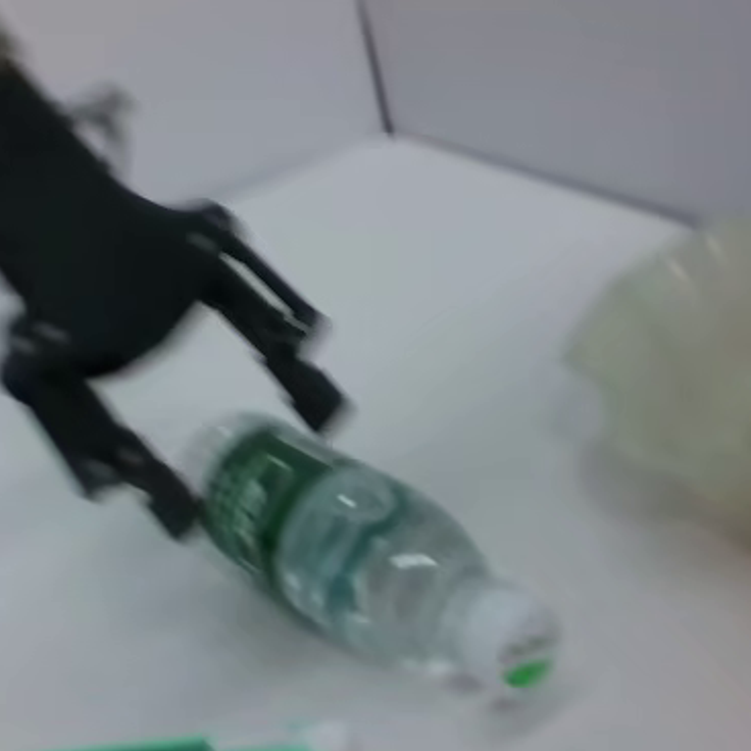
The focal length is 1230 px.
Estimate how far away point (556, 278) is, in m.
0.68
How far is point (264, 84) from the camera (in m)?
0.91
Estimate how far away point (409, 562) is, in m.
0.42
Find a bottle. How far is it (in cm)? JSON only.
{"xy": [374, 552], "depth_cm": 42.3}
